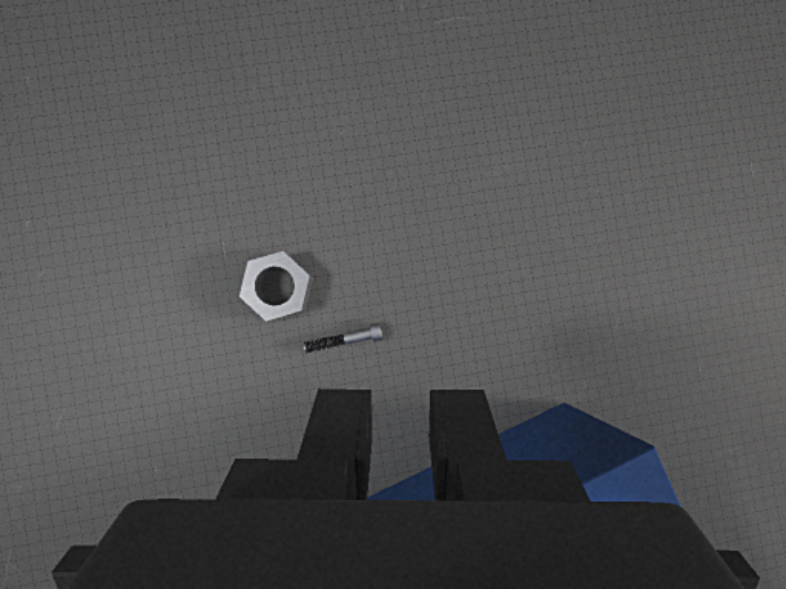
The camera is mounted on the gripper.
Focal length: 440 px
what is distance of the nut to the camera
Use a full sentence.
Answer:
The camera sees the nut at a depth of 0.274 m.
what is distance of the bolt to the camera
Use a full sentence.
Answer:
The camera sees the bolt at a depth of 0.283 m.
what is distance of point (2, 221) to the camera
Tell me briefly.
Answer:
The camera sees point (2, 221) at a depth of 0.280 m.
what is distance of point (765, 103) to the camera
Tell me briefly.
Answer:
The camera sees point (765, 103) at a depth of 0.316 m.
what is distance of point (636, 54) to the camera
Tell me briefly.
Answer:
The camera sees point (636, 54) at a depth of 0.311 m.
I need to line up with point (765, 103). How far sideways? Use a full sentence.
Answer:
Centering the tool tip on point (765, 103) calls for a sideways translation of 0.263 m to the right.
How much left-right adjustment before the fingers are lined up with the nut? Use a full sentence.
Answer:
The side offset from the fingertips to the nut works out to 0.088 m to the left.
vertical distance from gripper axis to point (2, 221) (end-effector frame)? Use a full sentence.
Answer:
In the gripper's frame, point (2, 221) sits relative to its pointing line, up or down, at 0.019 m up.
